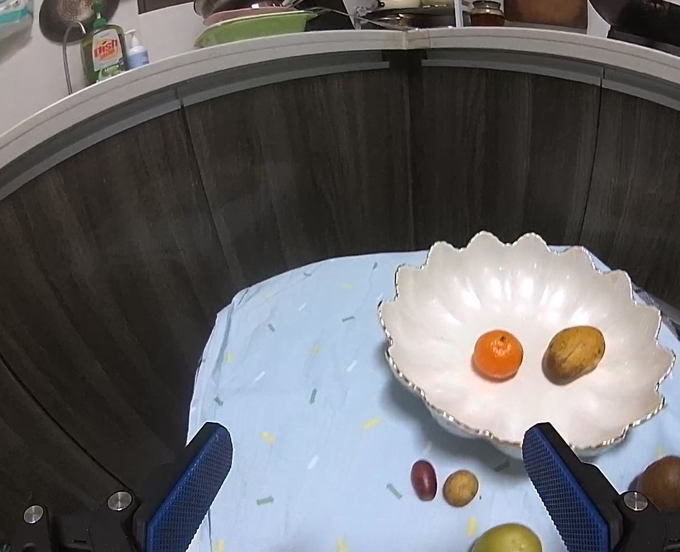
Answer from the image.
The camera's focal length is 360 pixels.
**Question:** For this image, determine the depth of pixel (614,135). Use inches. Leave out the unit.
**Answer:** 15.1

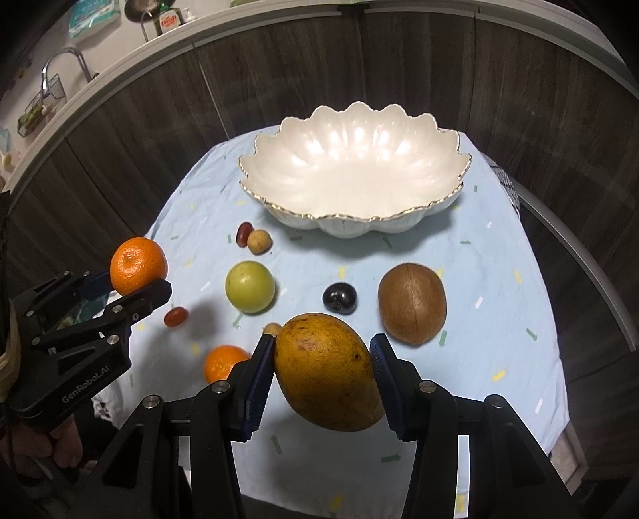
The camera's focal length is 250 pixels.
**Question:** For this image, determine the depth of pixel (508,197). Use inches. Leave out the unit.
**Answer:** 10.5

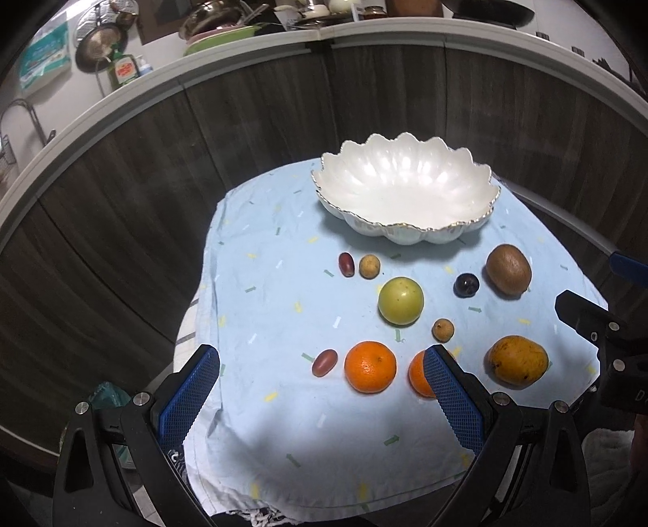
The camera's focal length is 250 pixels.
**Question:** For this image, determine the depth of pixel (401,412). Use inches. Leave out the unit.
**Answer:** 7.5

